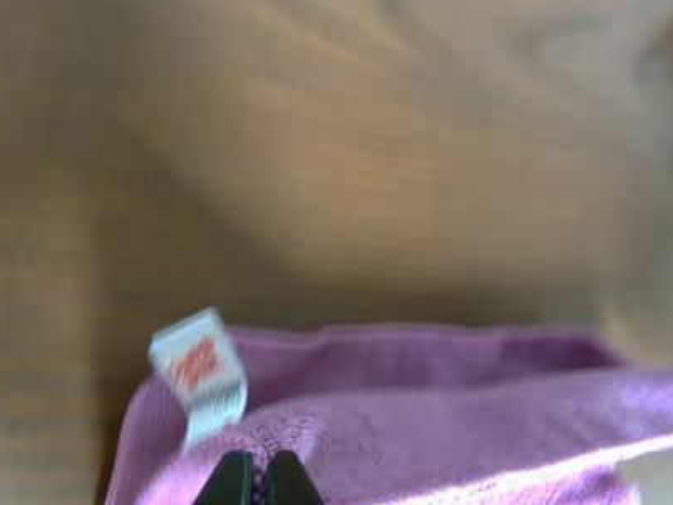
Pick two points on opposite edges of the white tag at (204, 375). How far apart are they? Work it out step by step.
Physical size ~ 2.3 cm
Edges: (171, 389), (239, 362)
Size in pixels = sqrt((239 - 171)**2 + (389 - 362)**2) = 73 px
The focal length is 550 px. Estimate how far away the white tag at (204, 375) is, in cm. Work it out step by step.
Distance = focal length * physical size / size in pixels = 550 * 2.3 / 73 = 17.3 cm
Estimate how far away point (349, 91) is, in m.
0.233
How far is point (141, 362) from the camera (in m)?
0.185
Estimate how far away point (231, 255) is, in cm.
20.3
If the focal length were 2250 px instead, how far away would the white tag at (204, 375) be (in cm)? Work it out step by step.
Distance = focal length * physical size / size in pixels = 2250 * 2.3 / 73 = 70.9 cm
